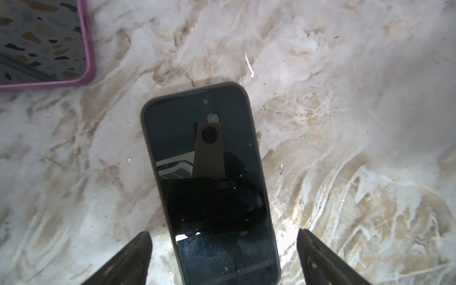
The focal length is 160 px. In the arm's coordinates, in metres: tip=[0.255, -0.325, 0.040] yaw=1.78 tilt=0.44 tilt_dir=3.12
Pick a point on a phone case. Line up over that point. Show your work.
Phone case: pixel (252, 125)
Where the gripper would land: (219, 222)
Gap right in the picture ≈ 0.025 m
Gap up in the picture ≈ 0.067 m
Picture right, in the arm's axes = (cos(yaw), sin(yaw)) = (cos(1.78), sin(1.78)) = (-0.208, 0.978)
Picture up, in the arm's axes = (-sin(yaw), cos(yaw)) = (-0.978, -0.208)
Move = gap right * picture right + gap up * picture up = 0.025 * (-0.208, 0.978) + 0.067 * (-0.978, -0.208) = (-0.071, 0.011) m
Goal = tip + move = (0.255, -0.325) + (-0.071, 0.011) = (0.184, -0.314) m
Length of the move = sqrt((-0.071)^2 + 0.011^2) = 0.072 m
Lined up to begin with (within 0.02 m)? 0.072 >= 0.02, so no
